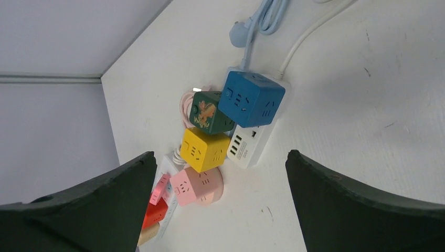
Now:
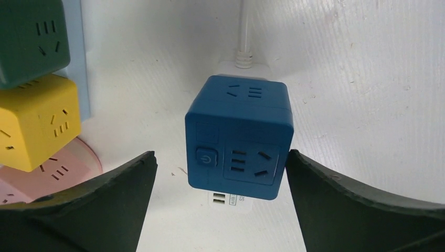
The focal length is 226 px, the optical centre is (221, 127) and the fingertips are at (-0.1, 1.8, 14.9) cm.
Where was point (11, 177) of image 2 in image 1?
[190, 173]
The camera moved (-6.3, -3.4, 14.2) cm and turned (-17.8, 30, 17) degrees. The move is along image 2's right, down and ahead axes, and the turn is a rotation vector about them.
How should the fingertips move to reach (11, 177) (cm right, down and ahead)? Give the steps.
Match in image 1: (190, 173)
Lens distortion: small
With the camera's turn undone = (190, 173) rotated by (17.8, -30, -17) degrees = (58, 133)
Shift in x = 58 − 11 = 47 px
Pixels from centre = 58 − 221 = -163 px
Depth = (focal length × move right − pixels from centre × move ahead) ÷ shift = (226 × (-6.3) − (-163) × 14.2) ÷ 47 = (-1423.8 − (-2314.6)) ÷ 47 = 890.8 ÷ 47 = 19.0 cm
Right of the camera = (x − centre x) × depth ÷ focal length = (11 − 221) × 19.0 ÷ 226 = -17.7 cm
Down from the camera = (y − centre y) × depth ÷ focal length = (177 − 127) × 19.0 ÷ 226 = 4.2 cm
From the fingertips = (right, down, depth) − fingertips = (-17.7, 4.2, 19.0) − (-0.1, 1.8, 14.9) = (-17.6, 2.4, 4.1) cm
Between the fingers? no
